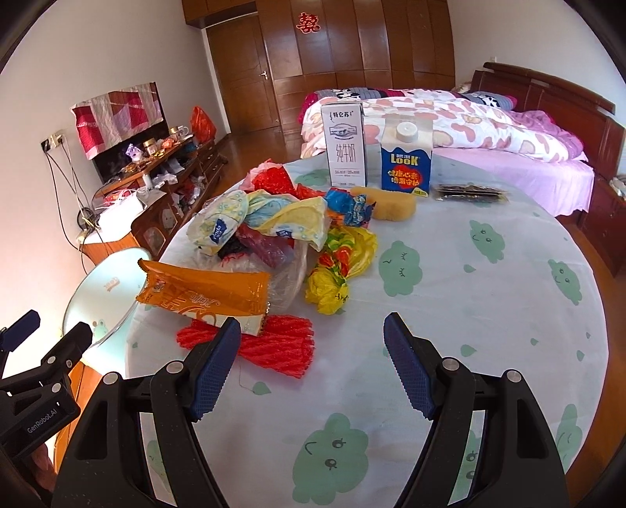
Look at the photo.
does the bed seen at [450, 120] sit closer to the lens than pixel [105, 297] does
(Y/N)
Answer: N
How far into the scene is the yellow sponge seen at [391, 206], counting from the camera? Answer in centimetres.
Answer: 27.0
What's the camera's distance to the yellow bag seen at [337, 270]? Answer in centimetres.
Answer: 19.8
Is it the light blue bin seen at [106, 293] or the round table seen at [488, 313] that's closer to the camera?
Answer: round table
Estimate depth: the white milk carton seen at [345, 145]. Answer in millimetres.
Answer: 316
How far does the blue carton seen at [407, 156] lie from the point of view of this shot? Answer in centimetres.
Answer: 29.2
